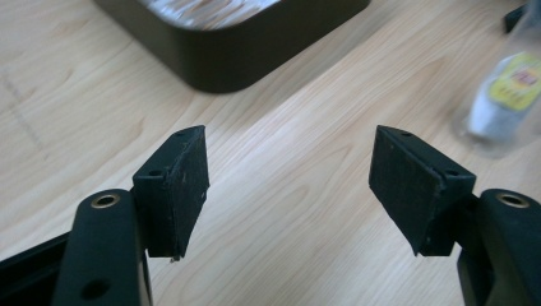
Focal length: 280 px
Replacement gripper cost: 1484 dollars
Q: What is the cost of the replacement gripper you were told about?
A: 1484 dollars
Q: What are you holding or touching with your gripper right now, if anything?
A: The gripper is open and isn't holding anything.
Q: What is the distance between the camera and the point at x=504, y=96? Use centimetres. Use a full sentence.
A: From where the picture was taken, the point at x=504, y=96 is about 19.0 centimeters away.
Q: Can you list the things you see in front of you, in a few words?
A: Black tray, clear item with yellow label, wooden surface, gripper fingers
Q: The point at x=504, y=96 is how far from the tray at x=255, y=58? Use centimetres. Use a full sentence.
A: The segment joining the tray at x=255, y=58 and the point at x=504, y=96 has a length of 18.1 centimeters.
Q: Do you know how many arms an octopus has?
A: Eight arms
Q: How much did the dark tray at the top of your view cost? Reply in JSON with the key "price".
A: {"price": "can't tell from the photo"}
